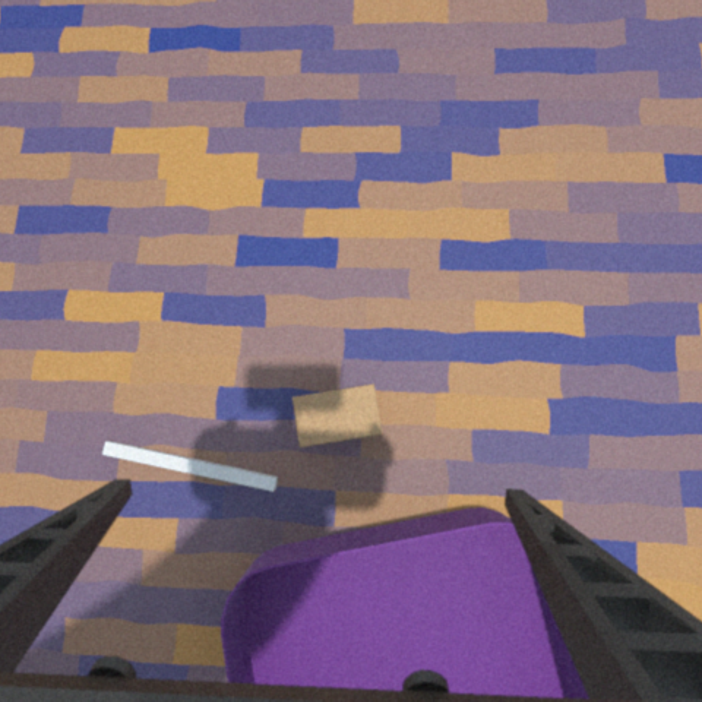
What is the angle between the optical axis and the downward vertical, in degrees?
9 deg.
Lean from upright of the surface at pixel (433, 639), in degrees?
90 deg.
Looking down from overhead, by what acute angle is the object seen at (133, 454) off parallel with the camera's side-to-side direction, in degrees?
11 deg.
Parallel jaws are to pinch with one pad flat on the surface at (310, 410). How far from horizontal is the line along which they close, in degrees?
90 deg.
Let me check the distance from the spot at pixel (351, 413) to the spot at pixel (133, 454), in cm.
17 cm.
